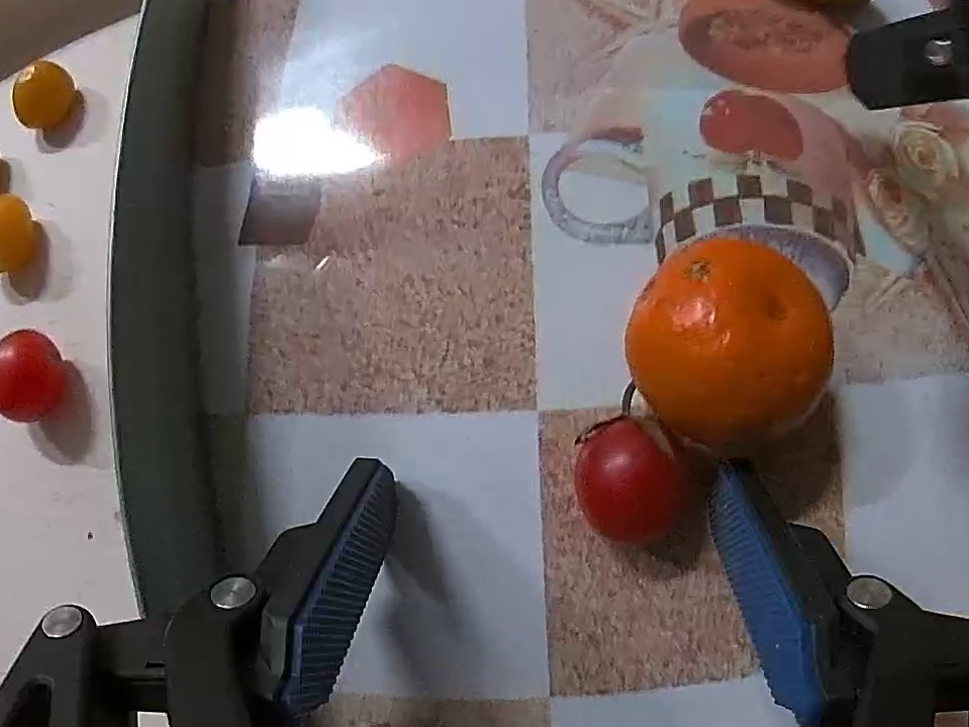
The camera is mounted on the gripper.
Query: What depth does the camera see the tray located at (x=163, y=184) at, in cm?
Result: Approximately 12.2 centimetres.
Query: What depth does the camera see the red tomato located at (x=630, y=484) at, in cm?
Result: Approximately 10.6 centimetres.
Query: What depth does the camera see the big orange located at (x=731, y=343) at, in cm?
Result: Approximately 9.7 centimetres.
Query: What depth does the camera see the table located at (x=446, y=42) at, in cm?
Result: Approximately 15.0 centimetres.
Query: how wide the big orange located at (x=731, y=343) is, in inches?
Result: Approximately 1.4 inches.
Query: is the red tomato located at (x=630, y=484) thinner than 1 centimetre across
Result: No.
